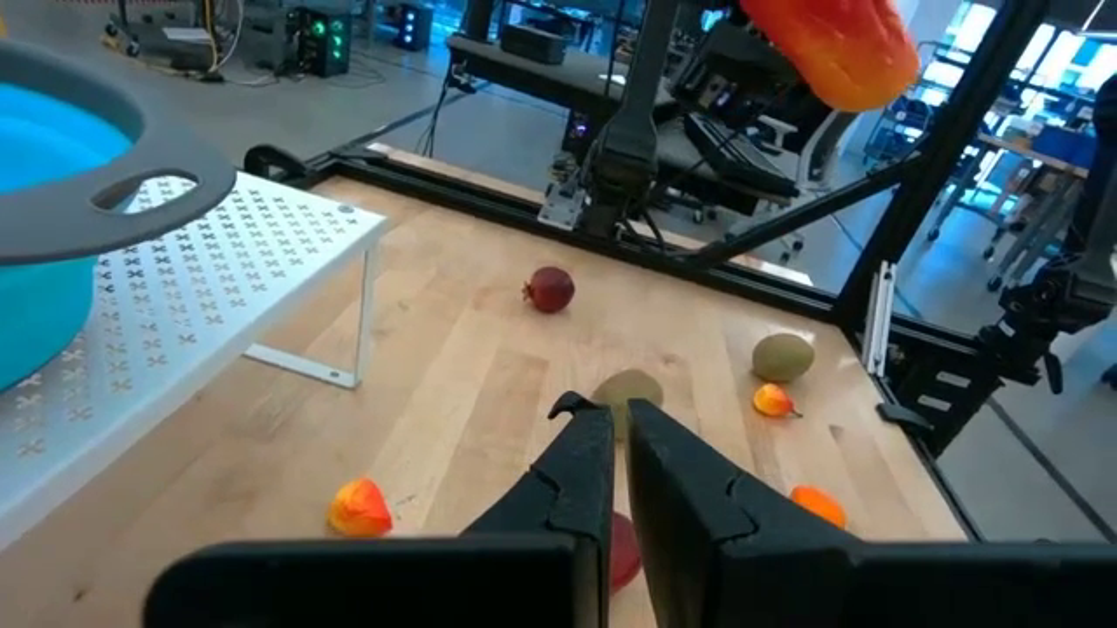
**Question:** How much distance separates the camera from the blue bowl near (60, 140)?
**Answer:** 21.7 cm

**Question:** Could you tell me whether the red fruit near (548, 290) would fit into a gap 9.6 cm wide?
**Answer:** yes

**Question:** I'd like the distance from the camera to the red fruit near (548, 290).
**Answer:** 58.2 cm

